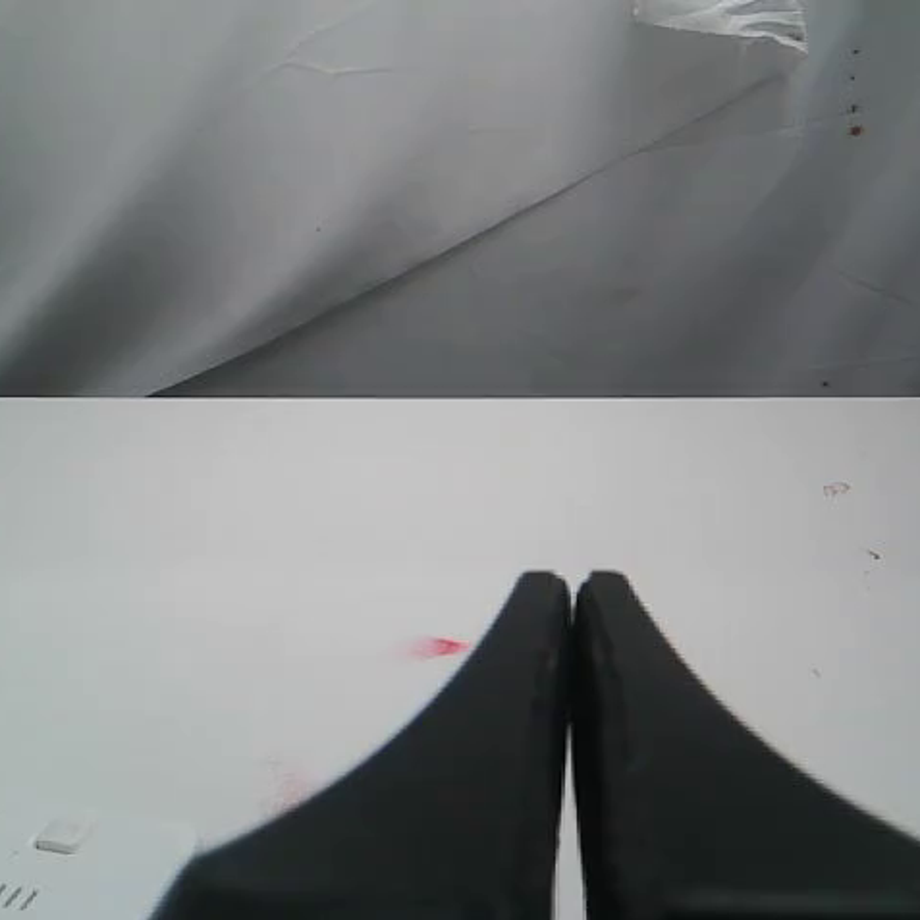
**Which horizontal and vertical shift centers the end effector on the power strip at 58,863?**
Left 160 mm / down 165 mm.

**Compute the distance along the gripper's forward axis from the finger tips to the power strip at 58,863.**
139 mm.

